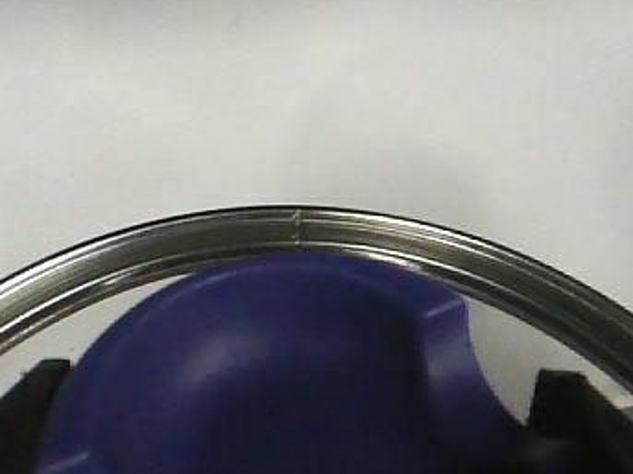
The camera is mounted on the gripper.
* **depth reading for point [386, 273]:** 4.2in.
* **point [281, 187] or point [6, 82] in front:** Point [6, 82].
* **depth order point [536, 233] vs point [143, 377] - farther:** Point [536, 233].
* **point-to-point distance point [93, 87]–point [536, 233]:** 7.7in.
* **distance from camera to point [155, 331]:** 4.1in.
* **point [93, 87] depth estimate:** 10.8in.
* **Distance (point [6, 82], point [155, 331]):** 7.3in.
